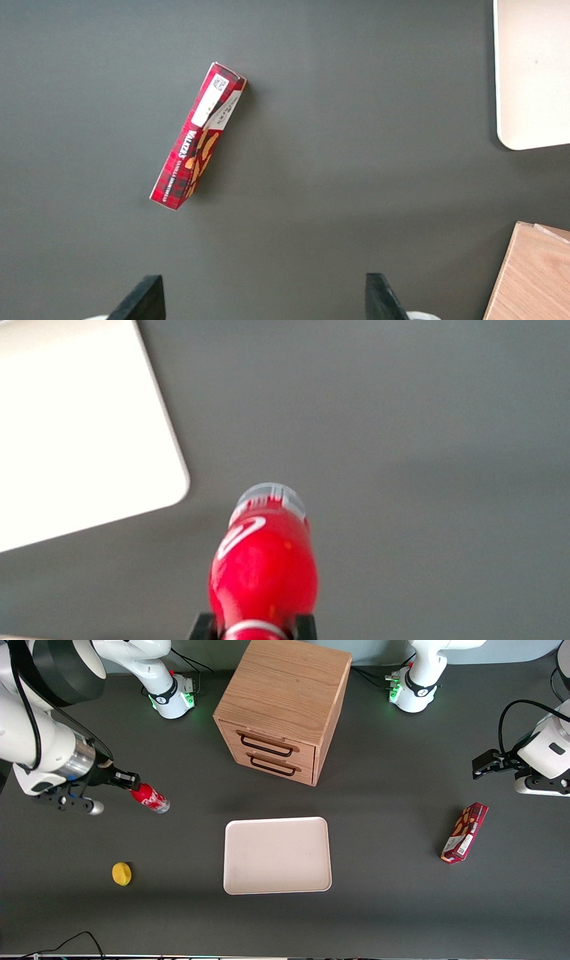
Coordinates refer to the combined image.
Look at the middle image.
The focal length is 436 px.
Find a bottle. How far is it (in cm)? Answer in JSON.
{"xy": [261, 569], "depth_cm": 18.0}
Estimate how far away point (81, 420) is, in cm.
53.0
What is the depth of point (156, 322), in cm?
50.6
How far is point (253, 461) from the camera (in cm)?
54.7
